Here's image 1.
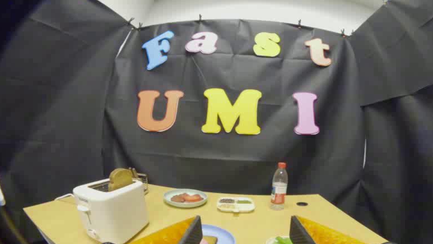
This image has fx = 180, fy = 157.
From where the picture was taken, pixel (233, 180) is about 1024 mm away.
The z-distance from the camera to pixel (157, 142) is 1102 mm.
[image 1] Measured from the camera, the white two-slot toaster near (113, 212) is 314 mm away.
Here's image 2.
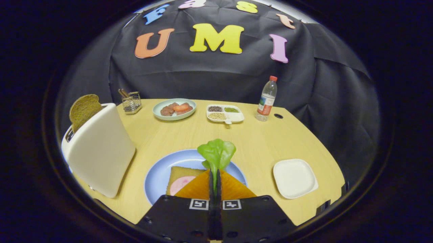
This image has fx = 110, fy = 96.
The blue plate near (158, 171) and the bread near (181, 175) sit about 55 mm from each other.
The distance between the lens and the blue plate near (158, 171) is 185 mm.
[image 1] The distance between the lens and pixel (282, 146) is 1021 mm.
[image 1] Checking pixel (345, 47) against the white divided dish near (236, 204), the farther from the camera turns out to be pixel (345, 47).
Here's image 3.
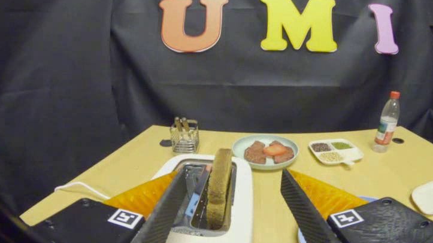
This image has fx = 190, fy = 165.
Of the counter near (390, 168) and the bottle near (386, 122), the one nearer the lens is the counter.
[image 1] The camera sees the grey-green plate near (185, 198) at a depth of 732 mm.
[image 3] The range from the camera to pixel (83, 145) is 645 mm.
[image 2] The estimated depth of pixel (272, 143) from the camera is 338 mm.
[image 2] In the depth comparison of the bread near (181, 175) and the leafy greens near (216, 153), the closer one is the leafy greens.
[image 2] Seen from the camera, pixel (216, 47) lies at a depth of 558 mm.
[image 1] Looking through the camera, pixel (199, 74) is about 1168 mm away.
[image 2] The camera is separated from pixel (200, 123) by 427 mm.
